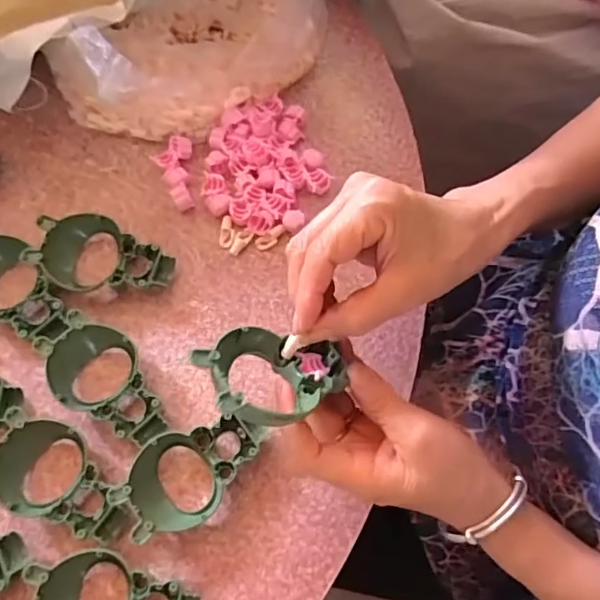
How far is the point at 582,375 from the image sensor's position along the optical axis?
0.297 m

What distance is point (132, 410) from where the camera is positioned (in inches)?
14.83

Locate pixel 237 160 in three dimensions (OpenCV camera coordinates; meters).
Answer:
(-0.050, -0.112, 0.439)

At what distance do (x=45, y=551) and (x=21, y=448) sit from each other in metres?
0.069

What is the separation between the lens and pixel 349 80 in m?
0.488

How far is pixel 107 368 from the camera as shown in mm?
389

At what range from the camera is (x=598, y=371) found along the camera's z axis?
0.286 metres

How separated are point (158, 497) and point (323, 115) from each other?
33.4 centimetres

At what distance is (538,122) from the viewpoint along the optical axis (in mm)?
560

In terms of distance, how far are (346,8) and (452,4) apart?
10.0 cm

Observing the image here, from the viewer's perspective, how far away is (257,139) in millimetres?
442

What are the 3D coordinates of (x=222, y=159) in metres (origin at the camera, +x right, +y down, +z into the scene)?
(-0.062, -0.113, 0.441)

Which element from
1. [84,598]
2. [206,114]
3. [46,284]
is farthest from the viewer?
[206,114]

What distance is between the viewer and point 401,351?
394 millimetres

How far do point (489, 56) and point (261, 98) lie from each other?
0.687ft

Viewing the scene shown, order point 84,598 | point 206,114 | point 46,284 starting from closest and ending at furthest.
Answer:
point 84,598 → point 46,284 → point 206,114

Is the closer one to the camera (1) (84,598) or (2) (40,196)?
(1) (84,598)

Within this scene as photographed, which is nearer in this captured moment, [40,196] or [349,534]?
[349,534]

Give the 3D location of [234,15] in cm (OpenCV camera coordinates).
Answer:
(-5.8, -25.2, 48.9)

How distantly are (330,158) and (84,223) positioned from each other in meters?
0.202

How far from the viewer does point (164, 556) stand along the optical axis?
1.130 ft

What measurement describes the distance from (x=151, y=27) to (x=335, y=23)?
0.166 metres

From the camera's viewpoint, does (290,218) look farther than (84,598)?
Yes
